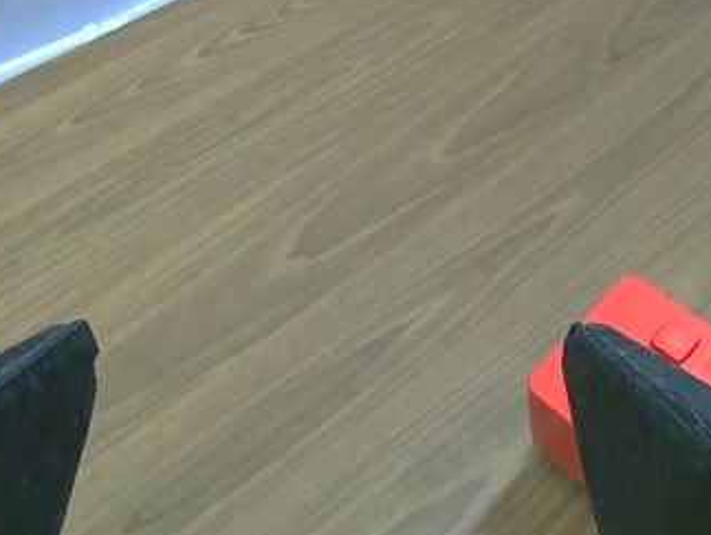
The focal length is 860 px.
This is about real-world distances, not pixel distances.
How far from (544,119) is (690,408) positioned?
420 millimetres

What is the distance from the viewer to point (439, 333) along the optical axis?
0.41m

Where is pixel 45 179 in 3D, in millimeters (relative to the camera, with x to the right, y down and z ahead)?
(-176, -50, 487)

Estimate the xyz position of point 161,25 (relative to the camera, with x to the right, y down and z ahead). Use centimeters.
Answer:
(-13.0, -16.3, 57.4)

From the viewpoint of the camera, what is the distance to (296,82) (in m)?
0.53

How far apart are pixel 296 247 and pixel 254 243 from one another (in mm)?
22

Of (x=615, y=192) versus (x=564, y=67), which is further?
(x=564, y=67)

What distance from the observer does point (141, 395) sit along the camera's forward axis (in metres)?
0.40

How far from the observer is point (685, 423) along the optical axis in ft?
0.32

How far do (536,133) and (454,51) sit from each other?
0.09m

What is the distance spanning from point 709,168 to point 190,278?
0.946 ft

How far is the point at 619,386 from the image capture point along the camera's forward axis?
12.3 cm

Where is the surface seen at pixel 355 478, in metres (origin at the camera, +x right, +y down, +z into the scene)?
(0.000, 0.090, 0.369)

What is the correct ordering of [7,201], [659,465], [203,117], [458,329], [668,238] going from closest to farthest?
[659,465], [458,329], [668,238], [7,201], [203,117]

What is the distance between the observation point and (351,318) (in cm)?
42.0

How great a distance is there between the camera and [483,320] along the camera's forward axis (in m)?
0.42

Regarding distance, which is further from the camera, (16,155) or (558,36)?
(558,36)

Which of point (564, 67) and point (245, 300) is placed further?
point (564, 67)

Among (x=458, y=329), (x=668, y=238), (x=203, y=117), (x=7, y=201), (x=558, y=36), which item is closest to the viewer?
(x=458, y=329)

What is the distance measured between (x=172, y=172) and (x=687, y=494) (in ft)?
1.38

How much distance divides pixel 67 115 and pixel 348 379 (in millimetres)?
254

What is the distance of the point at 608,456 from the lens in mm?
128

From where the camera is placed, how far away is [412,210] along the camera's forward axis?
1.514 ft
